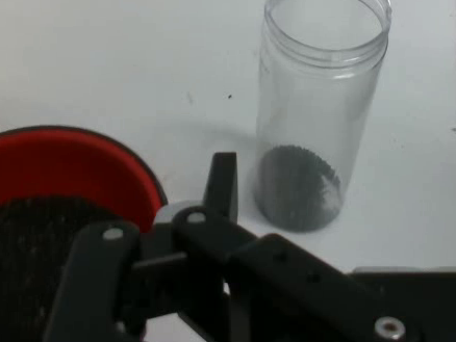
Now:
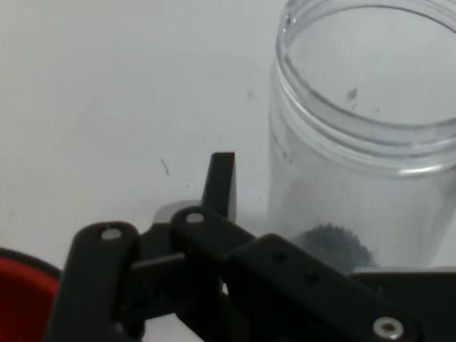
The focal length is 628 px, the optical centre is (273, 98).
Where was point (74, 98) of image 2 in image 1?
[125, 46]
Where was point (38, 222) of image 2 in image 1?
[98, 128]
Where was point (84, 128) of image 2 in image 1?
[132, 67]
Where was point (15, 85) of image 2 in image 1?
[82, 33]
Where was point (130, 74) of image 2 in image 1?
[166, 32]
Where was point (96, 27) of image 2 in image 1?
out of view
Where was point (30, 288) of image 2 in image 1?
[102, 155]
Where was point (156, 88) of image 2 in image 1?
[185, 44]
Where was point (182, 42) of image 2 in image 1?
[206, 11]
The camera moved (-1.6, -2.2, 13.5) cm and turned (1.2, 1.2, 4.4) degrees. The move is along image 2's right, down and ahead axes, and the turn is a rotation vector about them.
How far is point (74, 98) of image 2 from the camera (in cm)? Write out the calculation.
Match in image 1: (125, 46)
Lens distortion: small
Corrected for the turn = (125, 46) rotated by (-1.2, -1.2, -4.4) degrees = (108, 71)
Shift in x = 108 - 74 = 34 px
Pixels from centre = 108 - 273 = -165 px
Depth = (focal length * move right - pixels from centre * move ahead) / shift = (628 * (-1.6) - (-165) * 13.5) / 34 = (-1004.8 - (-2227.5)) / 34 = 1222.7 / 34 = 36.0 cm
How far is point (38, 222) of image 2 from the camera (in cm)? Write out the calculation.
Match in image 1: (98, 128)
Lens distortion: small
Corrected for the turn = (98, 128) rotated by (-1.2, -1.2, -4.4) degrees = (87, 155)
Shift in y = 155 - 222 = -67 px
Pixels from centre = 155 - 98 = 57 px
Depth = (focal length * move down - pixels from centre * move ahead) / shift = (628 * (-2.2) - 57 * 13.5) / (-67) = (-1381.6 - 769.5) / (-67) = -2151.1 / (-67) = 32.1 cm
